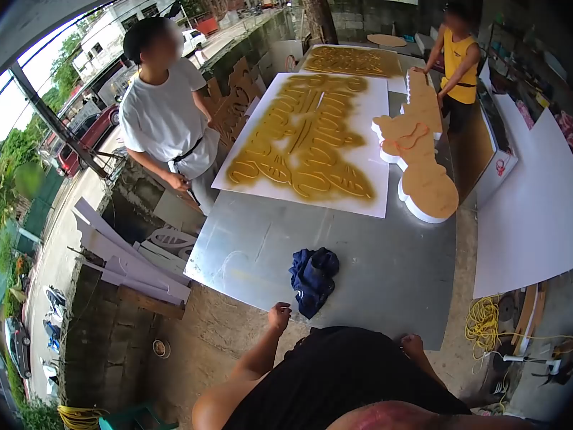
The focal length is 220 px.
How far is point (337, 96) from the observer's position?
1.34m

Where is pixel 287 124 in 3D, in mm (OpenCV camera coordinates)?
(5, -565, 1291)

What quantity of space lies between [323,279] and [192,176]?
847 mm

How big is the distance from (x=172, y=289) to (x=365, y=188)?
63.77 inches

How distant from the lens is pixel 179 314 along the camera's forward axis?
1629mm

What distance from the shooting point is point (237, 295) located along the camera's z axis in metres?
0.89

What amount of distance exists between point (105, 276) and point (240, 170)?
3.787 ft

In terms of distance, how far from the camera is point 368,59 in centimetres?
158.1

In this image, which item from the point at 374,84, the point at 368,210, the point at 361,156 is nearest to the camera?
the point at 368,210

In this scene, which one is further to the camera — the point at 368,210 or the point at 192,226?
the point at 192,226

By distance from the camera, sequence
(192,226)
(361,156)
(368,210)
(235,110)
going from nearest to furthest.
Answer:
(368,210) < (361,156) < (192,226) < (235,110)

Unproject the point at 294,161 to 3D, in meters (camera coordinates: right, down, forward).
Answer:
(0.041, -0.282, 1.142)

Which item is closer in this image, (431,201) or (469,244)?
(431,201)

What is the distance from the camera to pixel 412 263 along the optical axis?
2.613ft

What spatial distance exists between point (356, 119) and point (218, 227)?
1019mm

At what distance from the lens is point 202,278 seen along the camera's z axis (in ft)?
3.12

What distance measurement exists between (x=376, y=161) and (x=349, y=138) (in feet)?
0.70

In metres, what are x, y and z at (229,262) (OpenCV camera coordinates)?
(-0.263, 0.218, 0.970)

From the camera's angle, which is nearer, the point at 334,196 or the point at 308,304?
the point at 308,304

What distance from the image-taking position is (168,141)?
90.2cm

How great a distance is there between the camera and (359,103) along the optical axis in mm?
1291

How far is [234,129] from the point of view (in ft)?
6.84

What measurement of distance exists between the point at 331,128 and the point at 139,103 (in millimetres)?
1017
